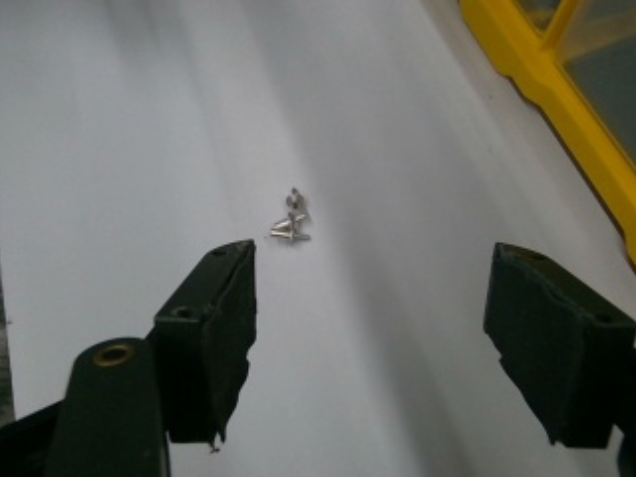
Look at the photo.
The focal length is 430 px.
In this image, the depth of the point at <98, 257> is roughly 22.6 cm.
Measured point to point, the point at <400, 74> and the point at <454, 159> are 6.4 cm apart.
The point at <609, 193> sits 19.8 cm from the camera.
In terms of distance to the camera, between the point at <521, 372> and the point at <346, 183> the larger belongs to the point at <346, 183>.
